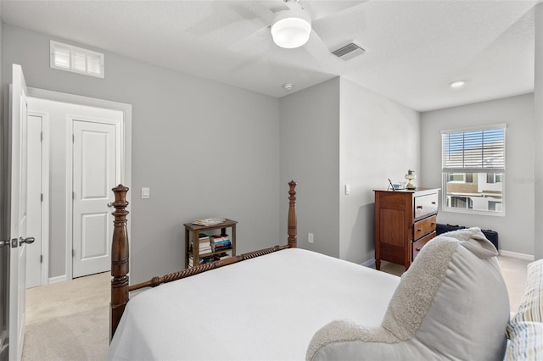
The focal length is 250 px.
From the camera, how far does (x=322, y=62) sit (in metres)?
2.73

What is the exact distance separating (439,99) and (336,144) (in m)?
2.24

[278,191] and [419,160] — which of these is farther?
[419,160]

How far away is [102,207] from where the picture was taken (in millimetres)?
3537

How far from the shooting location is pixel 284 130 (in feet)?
12.8

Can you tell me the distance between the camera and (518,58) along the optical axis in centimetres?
262

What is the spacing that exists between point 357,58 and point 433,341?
8.78 ft

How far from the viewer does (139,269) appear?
2.74m

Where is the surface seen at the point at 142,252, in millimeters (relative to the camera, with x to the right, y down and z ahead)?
(-1400, 785, 2744)

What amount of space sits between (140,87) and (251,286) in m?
2.42

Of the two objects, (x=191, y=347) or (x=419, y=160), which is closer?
(x=191, y=347)

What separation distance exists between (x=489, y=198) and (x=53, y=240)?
253 inches

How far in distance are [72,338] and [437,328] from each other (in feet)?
8.72

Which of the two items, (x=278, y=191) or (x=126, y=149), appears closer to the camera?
(x=126, y=149)

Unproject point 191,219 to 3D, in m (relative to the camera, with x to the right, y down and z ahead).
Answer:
(-0.98, 0.48, 3.11)

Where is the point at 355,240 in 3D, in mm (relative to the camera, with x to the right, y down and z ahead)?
(1118, 800, 3391)

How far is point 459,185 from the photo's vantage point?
450 cm

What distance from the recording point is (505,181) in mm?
4012

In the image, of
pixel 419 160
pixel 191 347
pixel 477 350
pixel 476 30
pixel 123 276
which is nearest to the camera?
pixel 477 350

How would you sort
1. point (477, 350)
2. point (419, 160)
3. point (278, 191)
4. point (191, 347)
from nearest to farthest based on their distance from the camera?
point (477, 350)
point (191, 347)
point (278, 191)
point (419, 160)

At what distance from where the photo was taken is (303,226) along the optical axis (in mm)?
3617

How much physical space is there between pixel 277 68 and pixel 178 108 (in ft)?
4.10

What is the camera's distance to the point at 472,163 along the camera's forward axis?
4.35 metres
